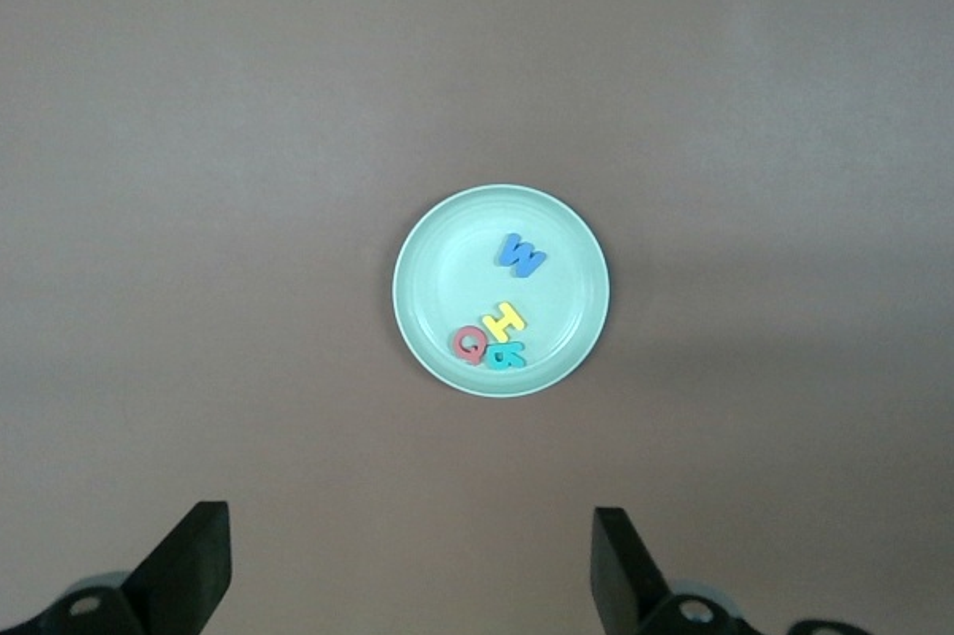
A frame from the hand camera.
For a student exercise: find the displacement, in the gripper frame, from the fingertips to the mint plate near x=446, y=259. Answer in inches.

Right: 0.2 inches, up: 2.7 inches and forward: 17.1 inches

